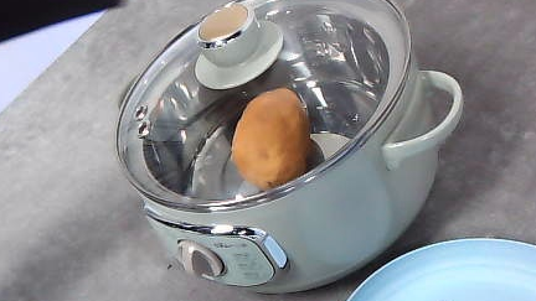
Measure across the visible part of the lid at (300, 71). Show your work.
Actual size ≈ 23.4 cm
Endpoints: (129, 178), (399, 11)
Size in the image = √((399 − 129)² + (178 − 11)²) = 317 px
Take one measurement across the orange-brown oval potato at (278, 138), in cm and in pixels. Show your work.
Actual size ≈ 6.2 cm
Endpoints: (233, 138), (309, 138)
Size in the image = 309 − 233 = 76 px
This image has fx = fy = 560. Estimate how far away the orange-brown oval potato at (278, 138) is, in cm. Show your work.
Distance from the camera = focal length × actual size / size in the image = 560 × 6.2 / 76 = 45.7 cm
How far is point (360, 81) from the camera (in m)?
0.478
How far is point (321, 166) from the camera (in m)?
0.357
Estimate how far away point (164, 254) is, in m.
0.554
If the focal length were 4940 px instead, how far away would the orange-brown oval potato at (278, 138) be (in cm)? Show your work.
Distance from the camera = focal length × actual size / size in the image = 4940 × 6.2 / 76 = 403.0 cm
